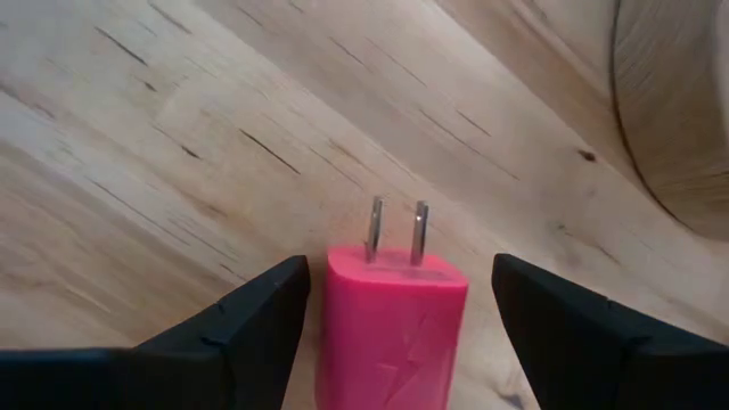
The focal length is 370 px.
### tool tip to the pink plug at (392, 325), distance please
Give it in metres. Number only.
0.027

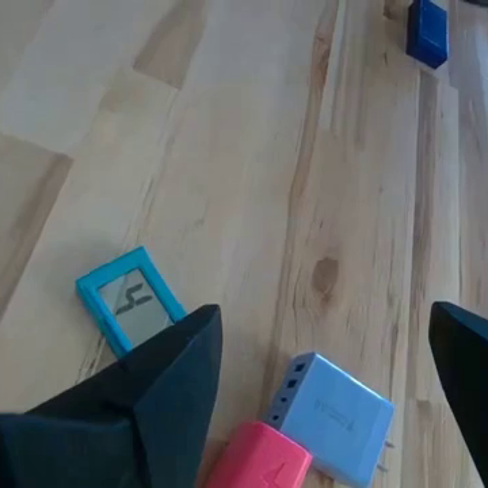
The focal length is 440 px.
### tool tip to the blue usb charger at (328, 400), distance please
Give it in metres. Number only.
0.124

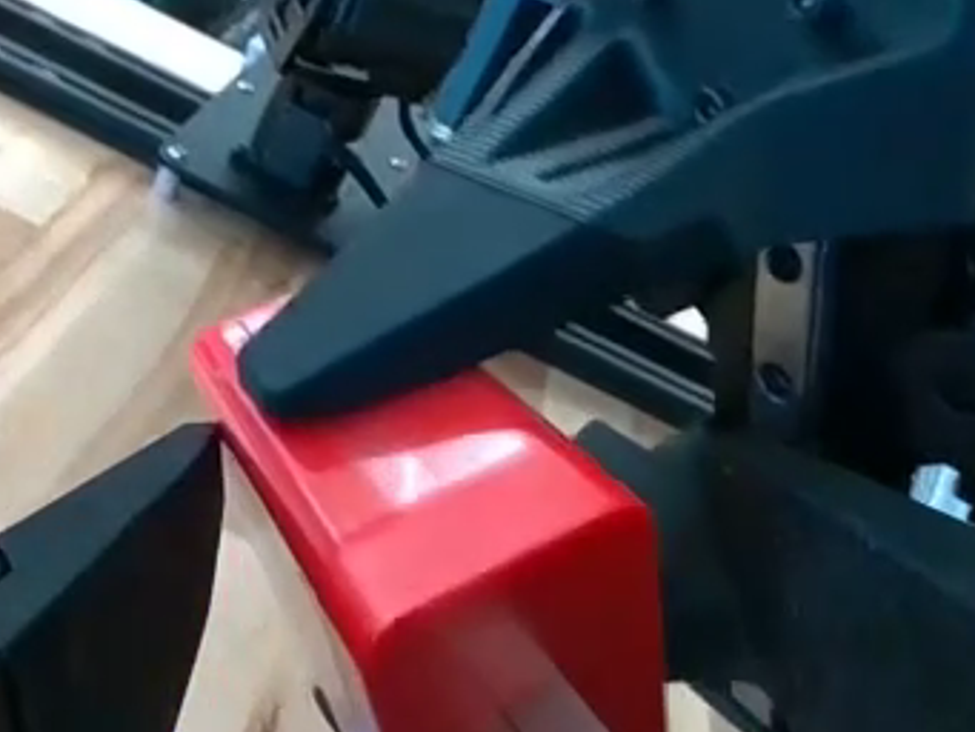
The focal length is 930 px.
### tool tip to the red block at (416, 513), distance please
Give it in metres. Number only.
0.033

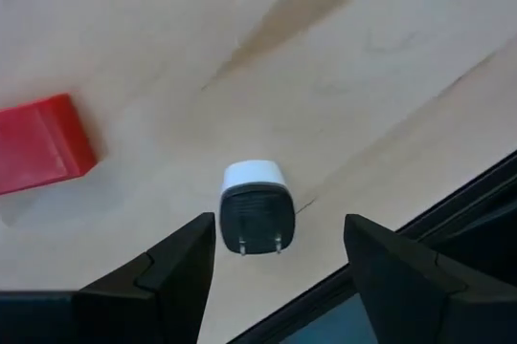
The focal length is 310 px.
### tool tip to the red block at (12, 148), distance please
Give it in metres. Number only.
0.110

